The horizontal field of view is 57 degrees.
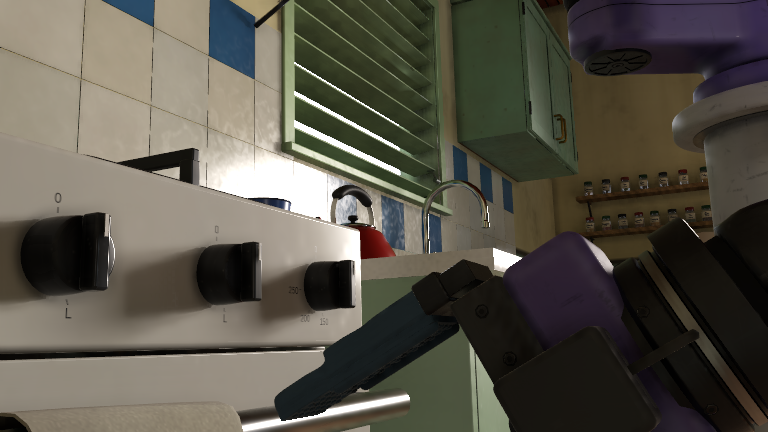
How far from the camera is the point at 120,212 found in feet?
1.23

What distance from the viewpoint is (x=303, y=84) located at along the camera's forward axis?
72.07 inches

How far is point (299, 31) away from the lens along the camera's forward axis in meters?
1.88

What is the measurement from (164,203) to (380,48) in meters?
1.89

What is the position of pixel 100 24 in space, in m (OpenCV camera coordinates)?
(-0.473, -0.320, 1.173)

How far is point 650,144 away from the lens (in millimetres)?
3820

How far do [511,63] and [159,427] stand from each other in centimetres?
248.7

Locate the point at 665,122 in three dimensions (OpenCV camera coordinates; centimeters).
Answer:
(152.3, -50.6, 380.2)

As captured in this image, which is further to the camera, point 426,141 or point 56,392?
point 426,141

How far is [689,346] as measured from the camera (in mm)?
198

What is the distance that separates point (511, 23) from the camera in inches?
104.23

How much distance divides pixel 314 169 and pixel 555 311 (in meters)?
1.53

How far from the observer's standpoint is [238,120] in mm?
1480

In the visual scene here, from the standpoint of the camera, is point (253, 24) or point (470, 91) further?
point (470, 91)

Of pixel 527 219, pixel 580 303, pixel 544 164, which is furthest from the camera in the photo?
pixel 527 219

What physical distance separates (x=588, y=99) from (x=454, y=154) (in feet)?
5.59

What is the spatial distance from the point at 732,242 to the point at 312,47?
1690 mm

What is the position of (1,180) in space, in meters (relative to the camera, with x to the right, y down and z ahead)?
(-0.172, -0.016, 0.317)

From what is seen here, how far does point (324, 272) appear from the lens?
0.52 metres

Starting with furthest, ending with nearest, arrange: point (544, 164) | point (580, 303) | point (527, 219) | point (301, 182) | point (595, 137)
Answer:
point (595, 137)
point (527, 219)
point (544, 164)
point (301, 182)
point (580, 303)

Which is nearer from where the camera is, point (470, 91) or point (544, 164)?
point (470, 91)

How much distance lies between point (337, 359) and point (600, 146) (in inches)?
153.67

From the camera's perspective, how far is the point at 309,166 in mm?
1716
